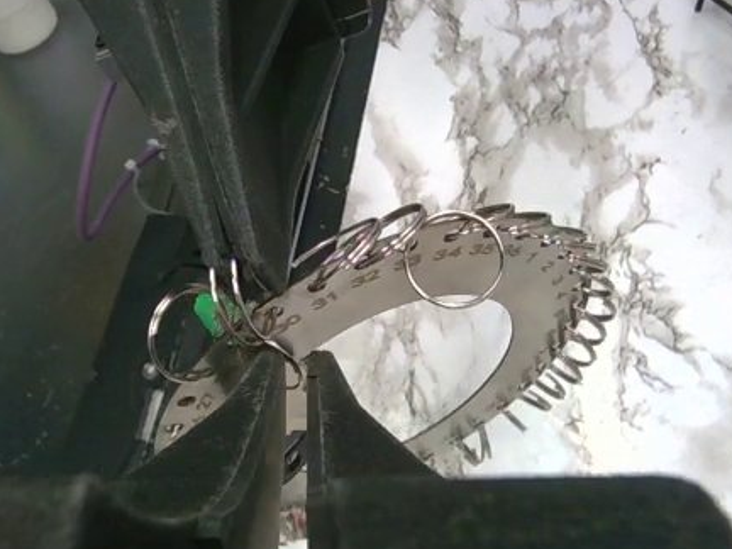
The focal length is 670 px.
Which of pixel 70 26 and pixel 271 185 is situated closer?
pixel 271 185

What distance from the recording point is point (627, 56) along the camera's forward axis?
535 mm

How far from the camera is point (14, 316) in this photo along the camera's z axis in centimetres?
50.6

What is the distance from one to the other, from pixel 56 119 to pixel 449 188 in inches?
15.37

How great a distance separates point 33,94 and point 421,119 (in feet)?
1.314

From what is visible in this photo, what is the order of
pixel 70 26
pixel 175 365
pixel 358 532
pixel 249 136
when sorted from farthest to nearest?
1. pixel 70 26
2. pixel 175 365
3. pixel 249 136
4. pixel 358 532

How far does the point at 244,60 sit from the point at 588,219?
0.368 m

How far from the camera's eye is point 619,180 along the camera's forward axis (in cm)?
47.6

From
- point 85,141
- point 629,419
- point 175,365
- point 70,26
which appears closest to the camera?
point 629,419

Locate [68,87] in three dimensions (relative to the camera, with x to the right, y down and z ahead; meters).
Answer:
(-0.298, -0.187, 0.646)

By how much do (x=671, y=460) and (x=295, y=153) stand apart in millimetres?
314

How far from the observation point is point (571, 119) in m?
0.512

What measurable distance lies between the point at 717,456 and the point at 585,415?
7.0cm

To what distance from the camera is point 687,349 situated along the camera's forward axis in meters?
0.404

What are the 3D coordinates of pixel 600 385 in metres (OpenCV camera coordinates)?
(0.138, 0.066, 0.402)

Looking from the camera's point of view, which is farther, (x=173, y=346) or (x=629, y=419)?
(x=173, y=346)

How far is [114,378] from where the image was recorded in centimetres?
46.0

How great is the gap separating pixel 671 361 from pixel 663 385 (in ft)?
0.054

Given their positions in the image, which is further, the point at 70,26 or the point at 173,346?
the point at 70,26

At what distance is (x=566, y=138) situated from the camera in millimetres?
504

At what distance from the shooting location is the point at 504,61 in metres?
0.556

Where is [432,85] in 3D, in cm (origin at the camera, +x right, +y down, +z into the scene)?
(5.5, -15.7, 55.7)

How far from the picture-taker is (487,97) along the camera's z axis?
21.22 inches
